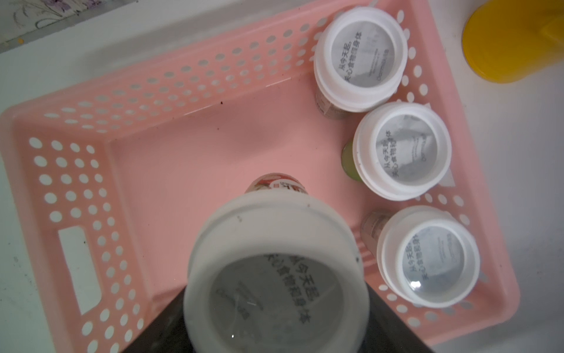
Operator: How much distance separates the camera from the basket floor near (198, 146)? Answer in a sentence.
Robot: The camera sees the basket floor near (198, 146) at a depth of 0.228 m.
Operator: How much distance separates the camera from the spot at (244, 125)? Answer in a sentence.
Robot: The camera sees the spot at (244, 125) at a depth of 0.228 m.
Operator: How much distance separates the camera from the spot at (52, 289)? Answer in a sentence.
Robot: The camera sees the spot at (52, 289) at a depth of 0.149 m.
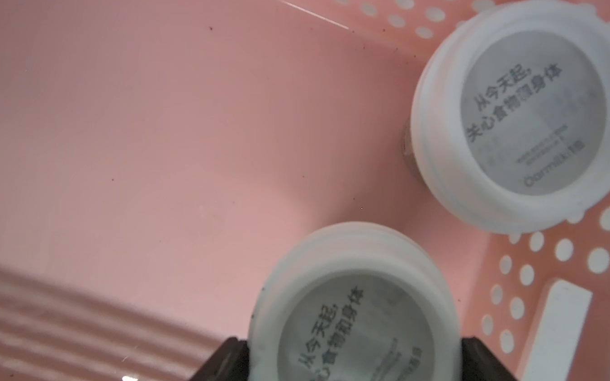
Operator: How much distance separates the camera from the corner cup near (521, 118)? Answer in a sentence.
Robot: The camera sees the corner cup near (521, 118) at a depth of 0.089 m.
Operator: How much distance separates the camera from the spot at (65, 142)? Answer in a sentence.
Robot: The camera sees the spot at (65, 142) at a depth of 0.178 m.
Operator: How much distance separates the camera from the spot at (554, 159)? Answer in a sentence.
Robot: The camera sees the spot at (554, 159) at a depth of 0.088 m.
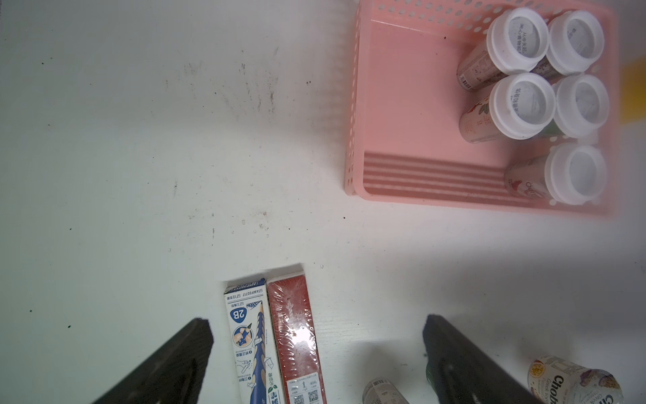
Operator: How much distance separates the camera from the spot at (413, 54)? Answer in a sentence.
Robot: The camera sees the spot at (413, 54) at a depth of 0.328 m.
Operator: How much distance separates the camera from the spot at (122, 361)? Answer in a sentence.
Robot: The camera sees the spot at (122, 361) at a depth of 0.255 m.
Operator: How much distance separates the camera from the red box near (297, 336)? Answer in a sentence.
Robot: The camera sees the red box near (297, 336) at a depth of 0.271 m.
